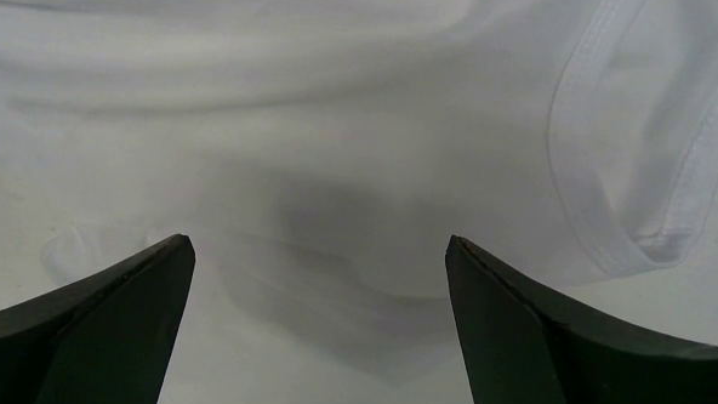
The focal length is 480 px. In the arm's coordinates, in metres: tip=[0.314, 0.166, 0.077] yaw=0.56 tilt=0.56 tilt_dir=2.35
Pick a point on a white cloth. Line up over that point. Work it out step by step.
White cloth: pixel (320, 85)
Where the gripper would land: (345, 183)
Gap right in the picture ≈ -0.010 m
Gap up in the picture ≈ 0.042 m
Picture right, in the arm's axes = (cos(yaw), sin(yaw)) = (cos(0.56), sin(0.56)) = (0.847, 0.531)
Picture up, in the arm's axes = (-sin(yaw), cos(yaw)) = (-0.531, 0.847)
Move = gap right × picture right + gap up × picture up = -0.010 × (0.847, 0.531) + 0.042 × (-0.531, 0.847) = (-0.031, 0.030) m
New position = tip + move = (0.314, 0.166) + (-0.031, 0.030) = (0.283, 0.196) m
Length of the move = √((-0.031)² + 0.030²) = 0.043 m
Already lined up (within 0.02 m)? 0.043 ≥ 0.02, so no
